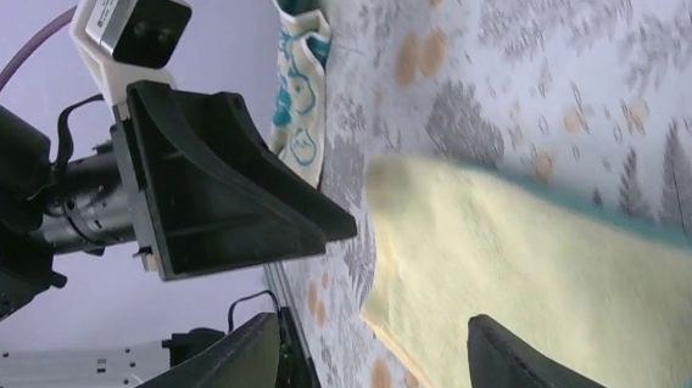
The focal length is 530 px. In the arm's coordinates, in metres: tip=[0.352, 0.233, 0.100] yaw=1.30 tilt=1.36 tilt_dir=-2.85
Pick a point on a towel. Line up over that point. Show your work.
Towel: at (652, 313)
Where the gripper would land: (585, 317)
Offset right in the picture ≈ 0.028 m
Offset up in the picture ≈ 0.001 m
Picture right, in the arm's axes = (cos(yaw), sin(yaw)) = (cos(1.30), sin(1.30)) = (0.267, 0.964)
Picture up, in the arm's axes = (-sin(yaw), cos(yaw)) = (-0.964, 0.267)
Move = offset right * picture right + offset up * picture up = 0.028 * (0.267, 0.964) + 0.001 * (-0.964, 0.267) = (0.007, 0.027) m
Target = tip + move = (0.352, 0.233) + (0.007, 0.027) = (0.359, 0.260) m
Length of the move = sqrt(0.007^2 + 0.027^2) = 0.028 m
Lined up already (within 0.02 m)? 0.028 >= 0.02, so no
